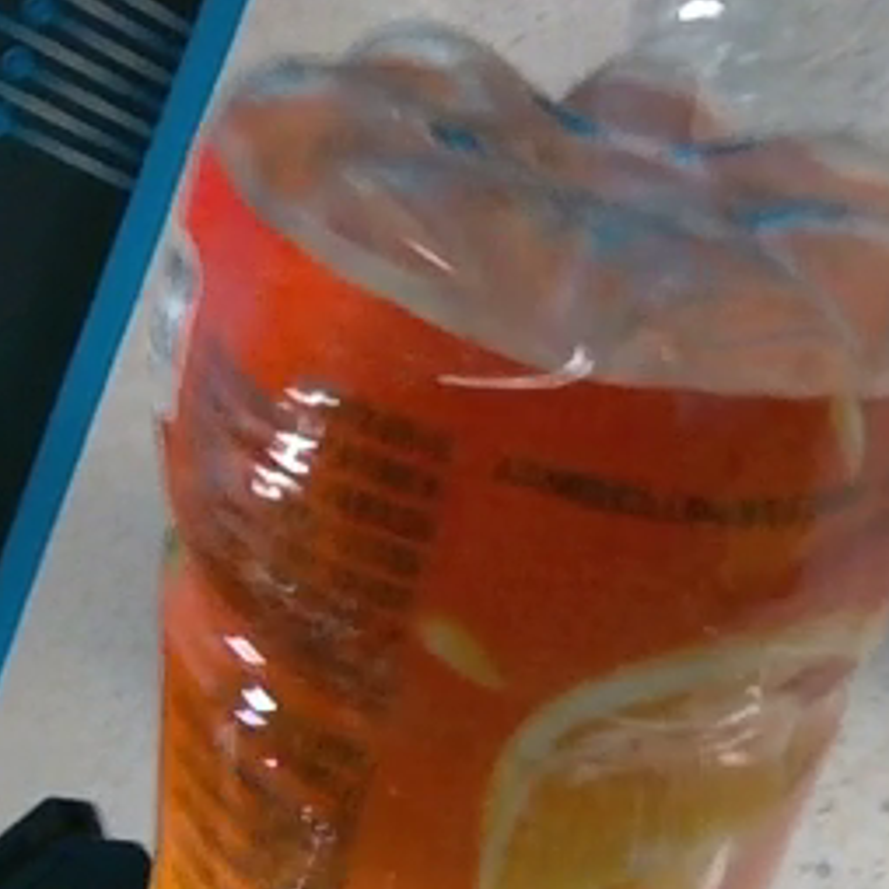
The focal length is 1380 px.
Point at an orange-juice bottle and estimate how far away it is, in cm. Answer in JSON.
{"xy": [561, 393], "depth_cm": 8.1}
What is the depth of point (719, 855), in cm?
10.3
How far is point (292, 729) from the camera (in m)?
0.10
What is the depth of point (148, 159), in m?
0.86
